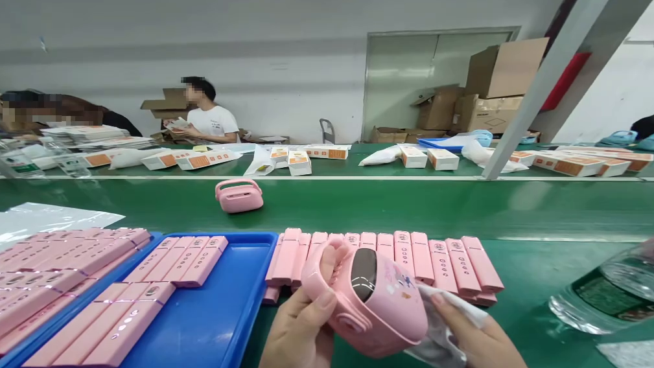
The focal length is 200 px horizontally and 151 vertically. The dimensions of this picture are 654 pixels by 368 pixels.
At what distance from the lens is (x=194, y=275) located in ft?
1.071

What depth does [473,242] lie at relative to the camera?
362 millimetres

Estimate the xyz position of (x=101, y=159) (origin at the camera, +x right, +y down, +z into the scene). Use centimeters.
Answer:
(-113.4, -15.8, 106.2)

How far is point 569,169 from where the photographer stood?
0.842 meters

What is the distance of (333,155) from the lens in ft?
3.548

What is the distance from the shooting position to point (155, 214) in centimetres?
134.3

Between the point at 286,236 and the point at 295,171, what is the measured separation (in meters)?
0.531

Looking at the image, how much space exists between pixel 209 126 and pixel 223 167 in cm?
102.4

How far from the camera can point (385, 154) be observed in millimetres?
961

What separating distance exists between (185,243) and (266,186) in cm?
47.2

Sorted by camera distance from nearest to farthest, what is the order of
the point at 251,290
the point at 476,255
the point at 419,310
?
1. the point at 419,310
2. the point at 251,290
3. the point at 476,255

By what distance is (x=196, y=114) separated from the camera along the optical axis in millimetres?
1760

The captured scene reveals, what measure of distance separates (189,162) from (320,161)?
604 mm

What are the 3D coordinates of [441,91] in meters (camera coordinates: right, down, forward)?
(1.415, -1.521, 2.605)

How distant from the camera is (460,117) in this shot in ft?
8.858

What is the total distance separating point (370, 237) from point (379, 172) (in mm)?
646

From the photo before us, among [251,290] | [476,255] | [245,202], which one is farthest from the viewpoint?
[245,202]

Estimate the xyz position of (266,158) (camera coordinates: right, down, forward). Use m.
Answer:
(-0.275, -0.153, 0.941)

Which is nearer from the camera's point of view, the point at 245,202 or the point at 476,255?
the point at 476,255

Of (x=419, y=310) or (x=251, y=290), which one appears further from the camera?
(x=251, y=290)

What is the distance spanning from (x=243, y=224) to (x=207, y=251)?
0.824ft

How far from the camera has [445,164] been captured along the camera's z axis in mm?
875
